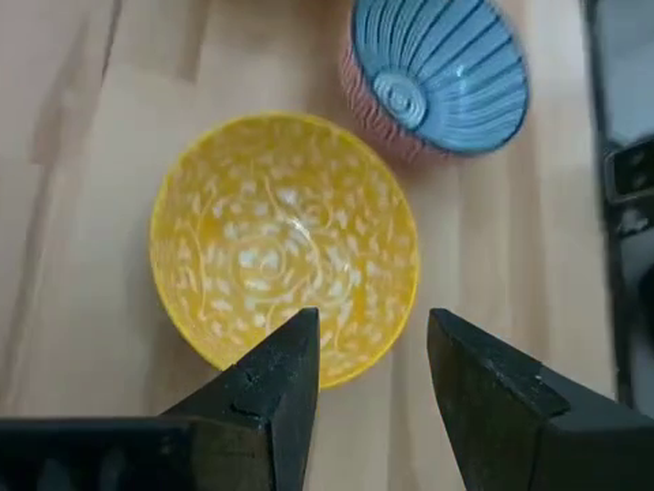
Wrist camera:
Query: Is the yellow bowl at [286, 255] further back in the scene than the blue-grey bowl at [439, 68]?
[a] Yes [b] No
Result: [b]
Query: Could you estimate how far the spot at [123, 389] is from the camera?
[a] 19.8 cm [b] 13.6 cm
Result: [a]
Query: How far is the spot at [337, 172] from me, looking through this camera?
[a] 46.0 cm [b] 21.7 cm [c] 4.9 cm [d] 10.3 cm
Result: [b]
